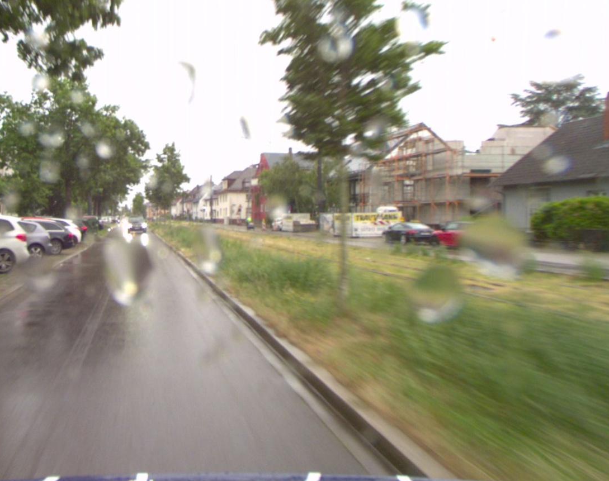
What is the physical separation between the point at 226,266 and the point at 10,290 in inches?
213

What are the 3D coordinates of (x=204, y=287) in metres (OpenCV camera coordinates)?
(-2.42, 1.13, 11.88)

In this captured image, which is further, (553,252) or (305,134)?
(553,252)

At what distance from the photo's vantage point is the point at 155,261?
55.4ft

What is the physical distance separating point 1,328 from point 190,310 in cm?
328

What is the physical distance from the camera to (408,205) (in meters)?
49.3

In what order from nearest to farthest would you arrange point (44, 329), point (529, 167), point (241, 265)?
point (44, 329)
point (241, 265)
point (529, 167)

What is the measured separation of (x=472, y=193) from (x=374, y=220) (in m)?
9.24

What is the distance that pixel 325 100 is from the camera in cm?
736

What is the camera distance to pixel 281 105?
7.03m

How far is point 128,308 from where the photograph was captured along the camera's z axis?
9007mm

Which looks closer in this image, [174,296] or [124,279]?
[174,296]

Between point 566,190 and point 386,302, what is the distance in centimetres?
3021

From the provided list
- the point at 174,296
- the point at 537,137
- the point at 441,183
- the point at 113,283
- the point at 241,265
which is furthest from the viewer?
the point at 537,137

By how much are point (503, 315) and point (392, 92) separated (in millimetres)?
4760

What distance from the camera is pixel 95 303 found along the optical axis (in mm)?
9337

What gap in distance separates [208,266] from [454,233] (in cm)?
1701

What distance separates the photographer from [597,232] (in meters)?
26.9

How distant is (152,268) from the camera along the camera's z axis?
1547 centimetres

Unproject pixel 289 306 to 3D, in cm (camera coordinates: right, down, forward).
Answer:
(-36, 105, 846)

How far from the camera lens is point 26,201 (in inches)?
1774

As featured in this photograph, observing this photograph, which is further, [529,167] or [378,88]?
[529,167]

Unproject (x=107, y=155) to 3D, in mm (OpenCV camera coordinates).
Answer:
(-11586, -5035, 28003)
